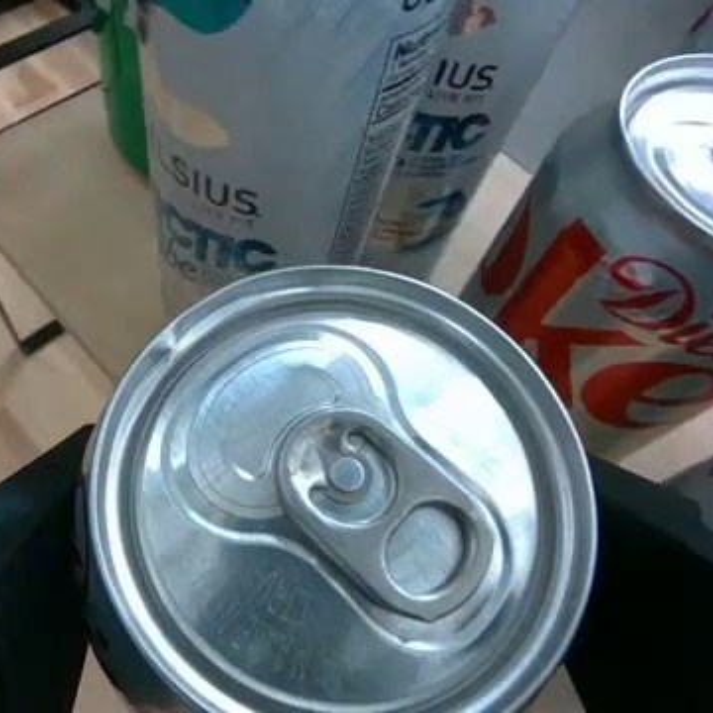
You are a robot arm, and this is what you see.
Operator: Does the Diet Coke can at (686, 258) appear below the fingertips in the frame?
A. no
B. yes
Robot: A
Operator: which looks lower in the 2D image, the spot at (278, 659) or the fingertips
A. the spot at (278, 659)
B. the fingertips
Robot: A
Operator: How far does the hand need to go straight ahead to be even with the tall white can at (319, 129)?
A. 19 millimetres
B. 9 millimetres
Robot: A
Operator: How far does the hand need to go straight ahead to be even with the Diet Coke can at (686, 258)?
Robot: 14 millimetres
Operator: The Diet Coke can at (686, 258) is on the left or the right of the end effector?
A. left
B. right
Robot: B
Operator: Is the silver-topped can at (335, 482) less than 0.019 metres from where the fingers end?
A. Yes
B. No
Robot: B
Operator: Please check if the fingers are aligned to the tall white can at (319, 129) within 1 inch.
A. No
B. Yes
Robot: A
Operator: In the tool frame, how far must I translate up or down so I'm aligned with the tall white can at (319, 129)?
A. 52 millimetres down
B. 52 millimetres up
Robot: B
